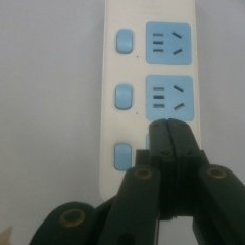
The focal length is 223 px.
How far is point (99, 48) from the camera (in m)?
0.194
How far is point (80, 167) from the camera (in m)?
0.176
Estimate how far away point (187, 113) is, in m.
0.160
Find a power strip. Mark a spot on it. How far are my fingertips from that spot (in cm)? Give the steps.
Where the fingertips would meet: at (165, 135), depth ≈ 11.2 cm
Power strip: at (151, 77), depth ≈ 16.3 cm
Ahead = object depth − fingertip depth = 16.3 − 11.2 = 5.1 cm
Right of the fingertips ≈ -0.6 cm
Down from the fingertips ≈ -4.0 cm
Total distance = √(ahead² + right² + down²) = √(5.1² + (-0.6)² + (-4.0)²) = 6.5 cm
